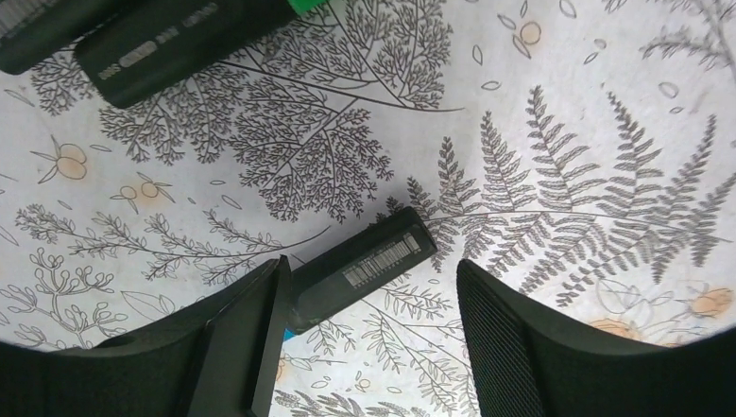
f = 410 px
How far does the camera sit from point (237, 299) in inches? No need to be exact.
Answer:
4
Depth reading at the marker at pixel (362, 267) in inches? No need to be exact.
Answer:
7
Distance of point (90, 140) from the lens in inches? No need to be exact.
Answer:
6
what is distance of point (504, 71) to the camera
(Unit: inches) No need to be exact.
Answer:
6
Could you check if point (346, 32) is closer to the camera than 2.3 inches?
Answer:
nope
